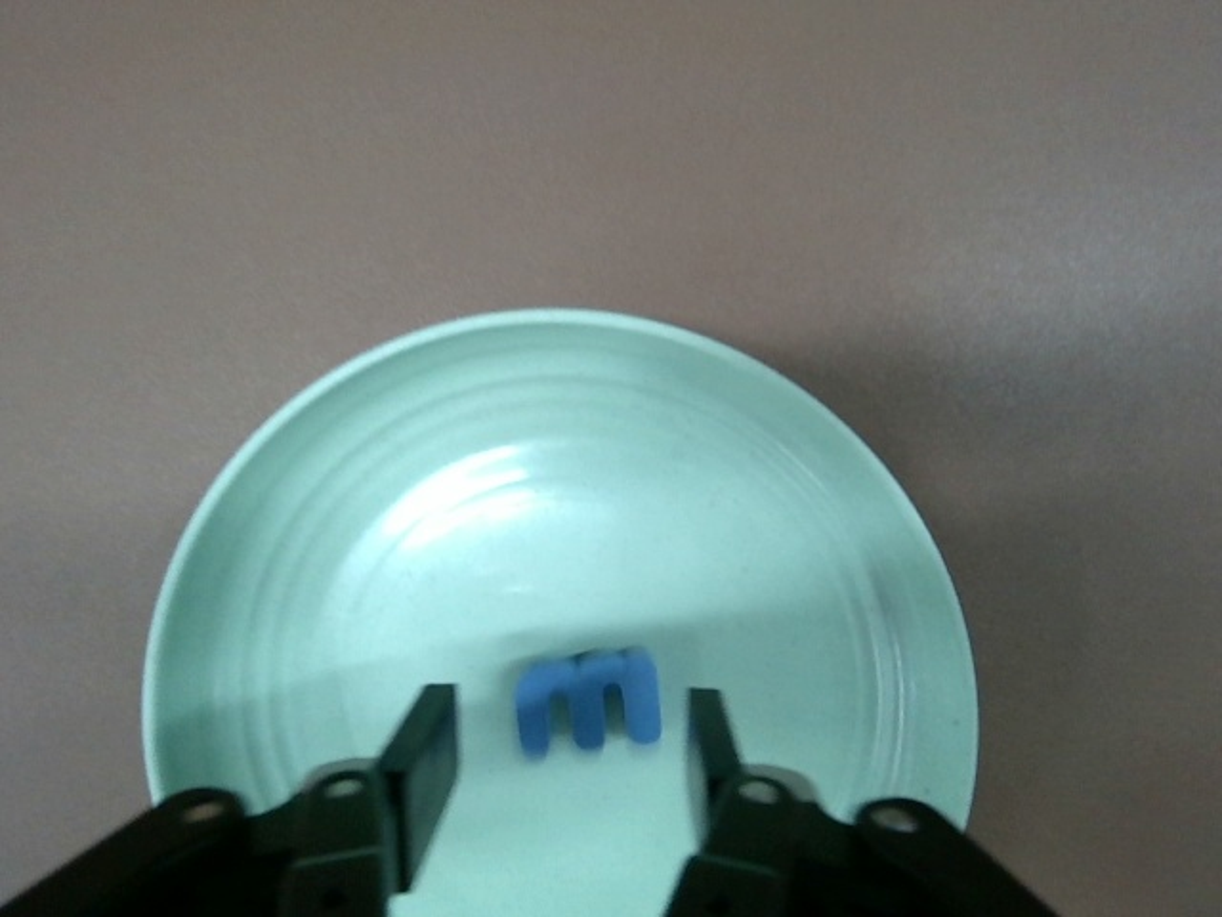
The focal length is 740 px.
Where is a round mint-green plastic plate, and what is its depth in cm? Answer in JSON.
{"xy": [510, 488], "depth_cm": 19.3}
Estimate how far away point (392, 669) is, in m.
0.197
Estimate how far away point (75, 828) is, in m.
0.210
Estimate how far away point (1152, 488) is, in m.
0.193
